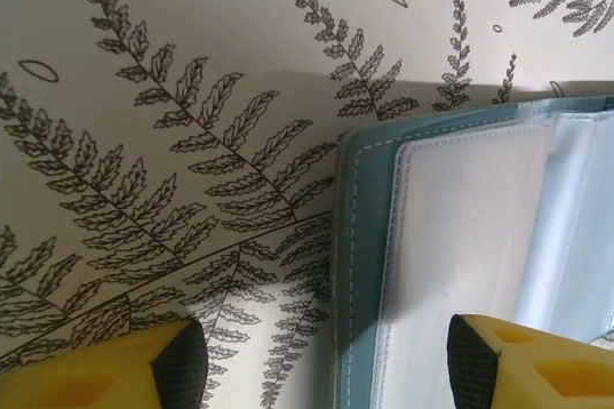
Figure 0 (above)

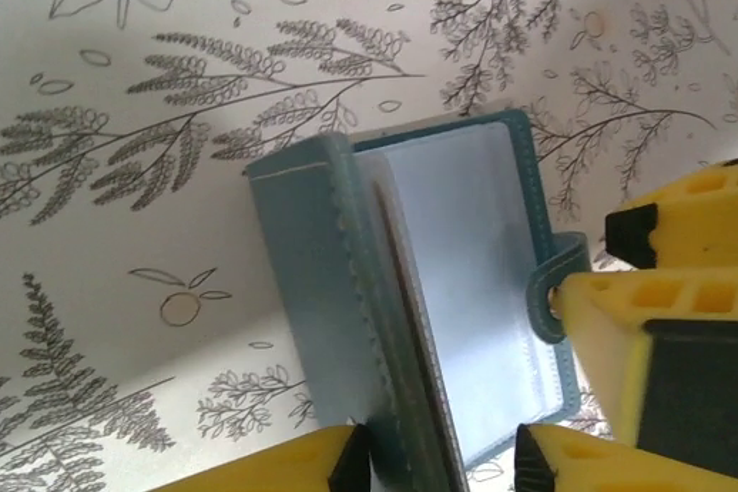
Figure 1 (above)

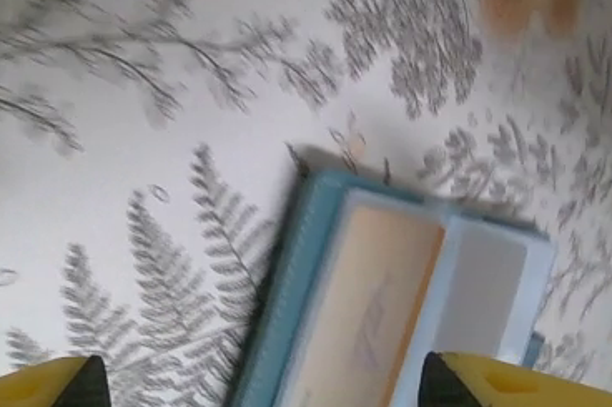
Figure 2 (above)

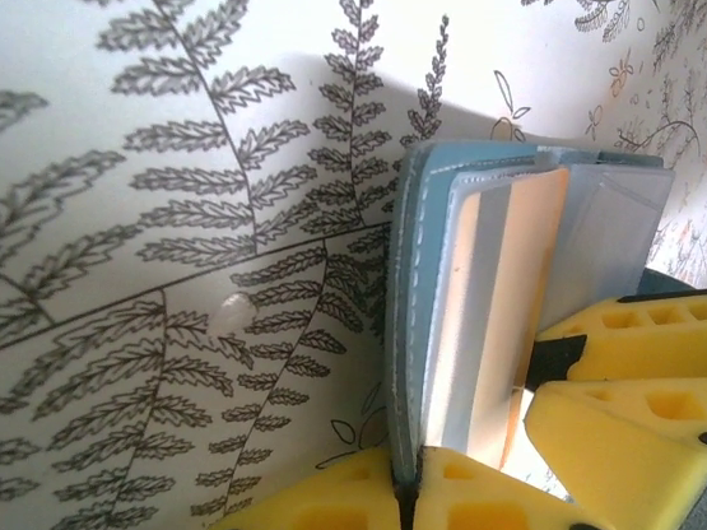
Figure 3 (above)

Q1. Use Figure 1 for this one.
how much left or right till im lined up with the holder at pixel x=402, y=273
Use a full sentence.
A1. The left/right gap between the gripper fingers and the holder at pixel x=402, y=273 measures 0.7 centimeters left.

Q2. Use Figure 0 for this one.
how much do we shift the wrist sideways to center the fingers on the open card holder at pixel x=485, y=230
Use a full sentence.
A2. Laterally, the open card holder at pixel x=485, y=230 lies away from the gripper tips by 4.0 centimeters right.

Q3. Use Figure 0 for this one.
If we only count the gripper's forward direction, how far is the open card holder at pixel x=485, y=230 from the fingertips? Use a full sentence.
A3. Along the gripper's pointing direction, the open card holder at pixel x=485, y=230 lies ahead of the fingertips by 2.5 centimeters.

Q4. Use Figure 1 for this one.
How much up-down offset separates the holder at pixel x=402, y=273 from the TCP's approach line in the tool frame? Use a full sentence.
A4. The up/down move of the end effector in its own frame that lines it up with the holder at pixel x=402, y=273 is 3.2 centimeters up.

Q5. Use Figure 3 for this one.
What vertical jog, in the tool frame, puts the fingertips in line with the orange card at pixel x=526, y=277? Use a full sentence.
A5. In the tool frame, the up-or-down offset from the tool line to the orange card at pixel x=526, y=277 is 2.5 centimeters up.

